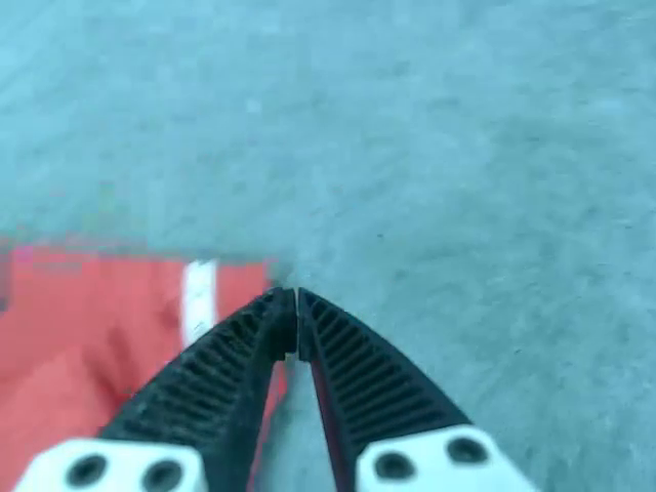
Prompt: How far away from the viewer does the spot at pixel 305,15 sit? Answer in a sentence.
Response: I'd say 22.2 centimetres.

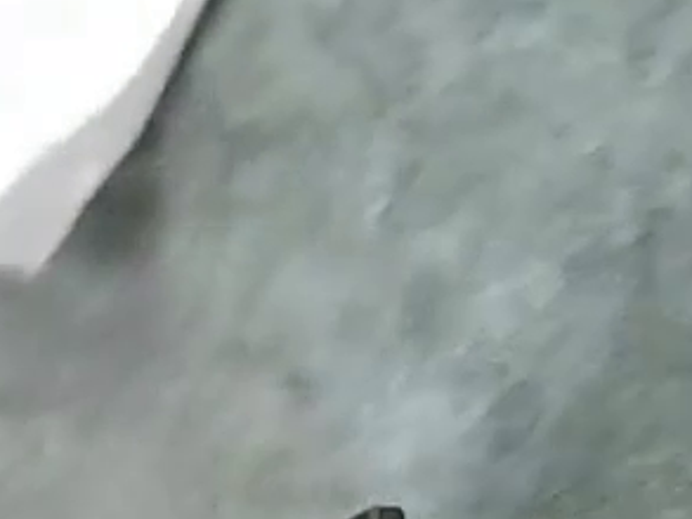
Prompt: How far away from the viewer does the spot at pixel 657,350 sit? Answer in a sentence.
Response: I'd say 13.3 centimetres.

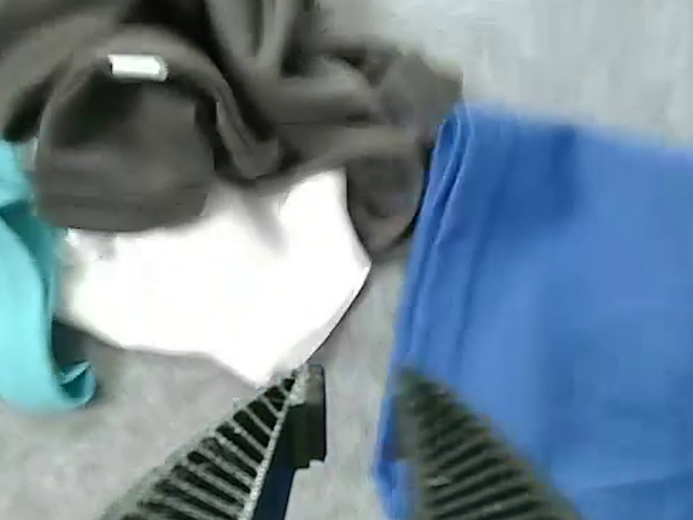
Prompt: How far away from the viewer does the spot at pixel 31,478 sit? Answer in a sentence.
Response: I'd say 25.9 centimetres.

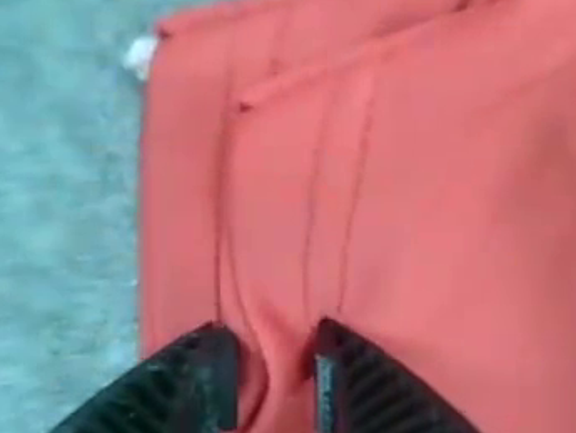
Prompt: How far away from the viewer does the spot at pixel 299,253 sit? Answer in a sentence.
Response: I'd say 11.8 centimetres.

